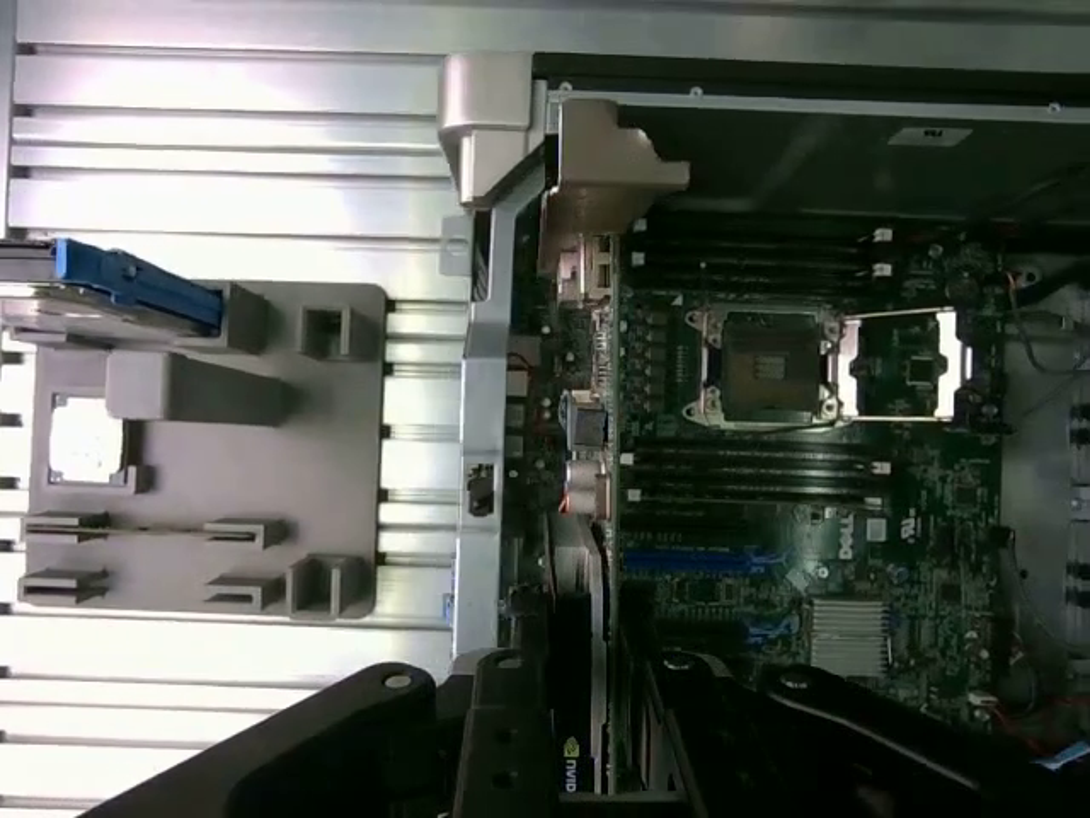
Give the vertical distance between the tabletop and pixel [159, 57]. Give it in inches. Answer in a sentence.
Its height is 0.0 in.
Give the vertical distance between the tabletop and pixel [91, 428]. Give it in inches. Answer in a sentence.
Its height is 0.9 in.
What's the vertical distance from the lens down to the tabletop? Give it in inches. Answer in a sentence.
It's 16.3 in up.
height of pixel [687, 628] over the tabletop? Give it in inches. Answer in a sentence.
Its height is 0.6 in.
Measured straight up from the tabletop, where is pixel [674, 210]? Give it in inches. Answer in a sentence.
It's 0.6 in up.
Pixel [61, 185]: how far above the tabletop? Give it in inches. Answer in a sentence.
It's 0.0 in up.
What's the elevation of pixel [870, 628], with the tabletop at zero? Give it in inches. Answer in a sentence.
It's 0.6 in up.
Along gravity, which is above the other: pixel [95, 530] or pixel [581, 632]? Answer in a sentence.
Pixel [581, 632] is higher.
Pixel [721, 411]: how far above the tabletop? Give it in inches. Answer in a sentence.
Its height is 0.6 in.
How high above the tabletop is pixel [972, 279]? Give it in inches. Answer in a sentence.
Its height is 0.6 in.
